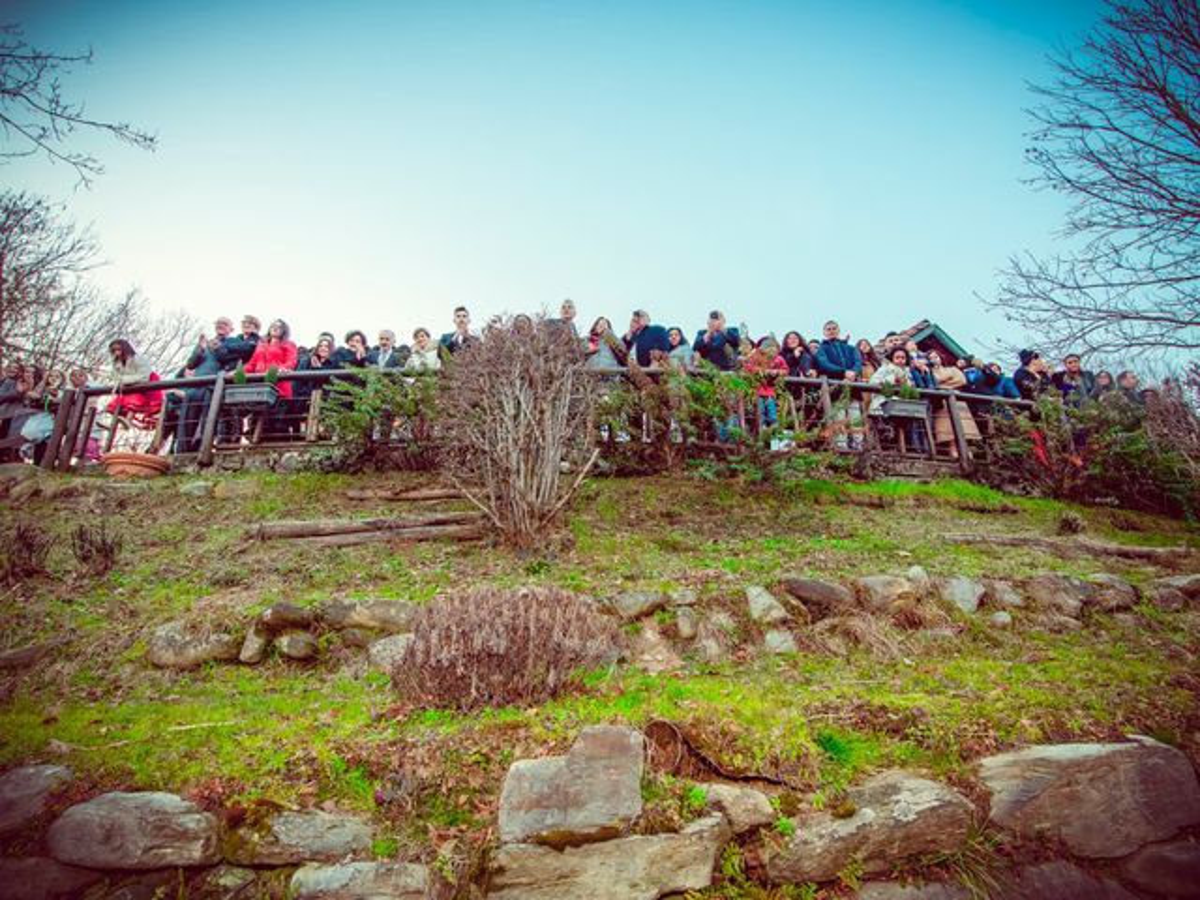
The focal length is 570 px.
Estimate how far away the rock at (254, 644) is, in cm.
432.8
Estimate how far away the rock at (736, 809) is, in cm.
271.5
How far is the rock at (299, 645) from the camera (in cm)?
429.7
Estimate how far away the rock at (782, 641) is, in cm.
446.3
